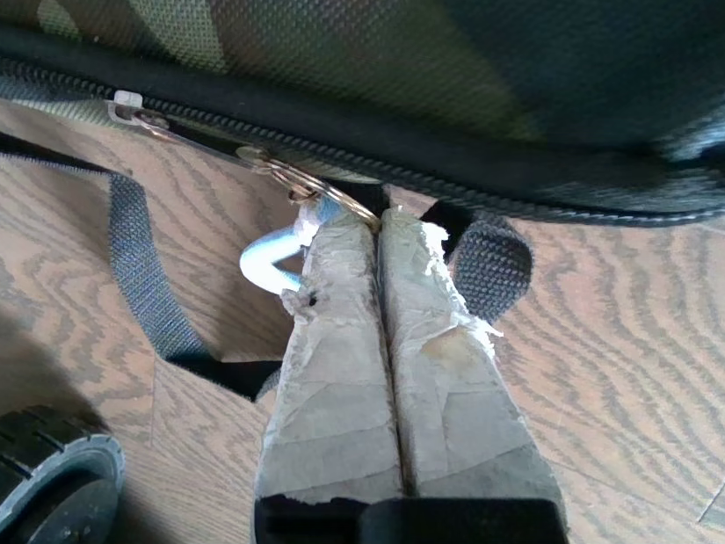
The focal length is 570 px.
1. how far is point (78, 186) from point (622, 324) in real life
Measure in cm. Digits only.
30.6
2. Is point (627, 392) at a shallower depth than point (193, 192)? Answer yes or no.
yes
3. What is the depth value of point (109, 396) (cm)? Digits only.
39.3
